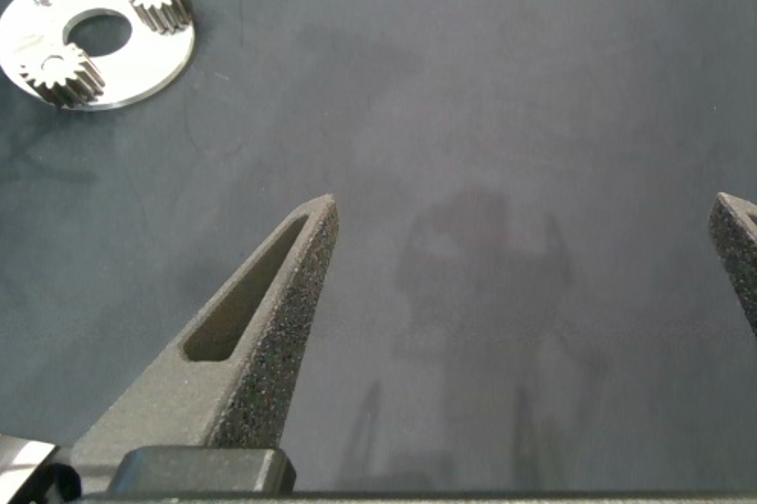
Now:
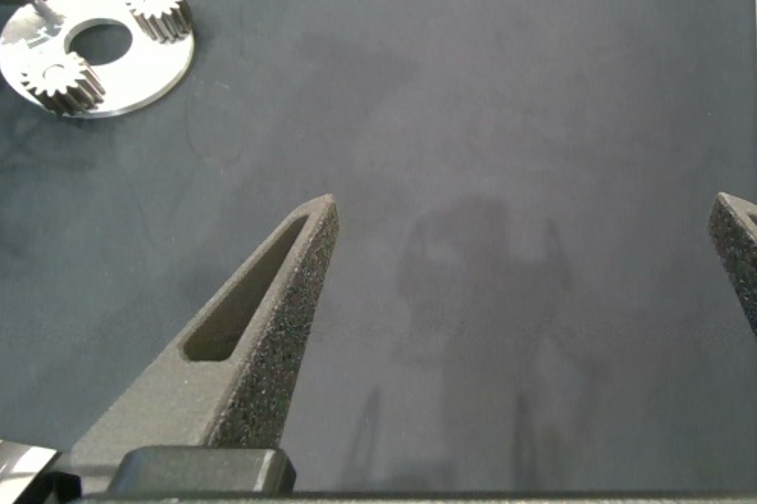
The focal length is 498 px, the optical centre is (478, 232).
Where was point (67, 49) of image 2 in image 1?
[66, 40]
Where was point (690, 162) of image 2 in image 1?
[695, 157]
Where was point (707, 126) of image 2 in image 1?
[712, 120]
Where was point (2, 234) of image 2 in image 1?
[0, 227]
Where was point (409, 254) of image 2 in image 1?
[411, 248]
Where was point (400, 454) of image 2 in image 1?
[401, 450]
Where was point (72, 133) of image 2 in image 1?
[71, 126]
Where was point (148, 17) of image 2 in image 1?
[148, 8]
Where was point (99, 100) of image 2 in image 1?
[99, 92]
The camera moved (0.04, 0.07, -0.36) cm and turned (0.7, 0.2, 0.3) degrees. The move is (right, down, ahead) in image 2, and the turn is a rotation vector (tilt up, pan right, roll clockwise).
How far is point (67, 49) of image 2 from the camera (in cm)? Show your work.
Match in image 1: (66, 40)
Lens distortion: small
Without the rotation = (66, 40) rotated by (-0.7, -0.2, -0.3) degrees = (64, 49)
Shift in x = 64 - 67 = -3 px, too small to triangulate
Depth ~ 40.1 cm
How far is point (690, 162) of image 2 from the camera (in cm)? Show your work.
Match in image 1: (695, 157)
Lens distortion: small
Without the rotation = (695, 157) rotated by (-0.7, -0.2, -0.3) degrees = (692, 162)
Shift in x = 692 - 690 = 2 px, too small to triangulate
Depth ~ 43.9 cm
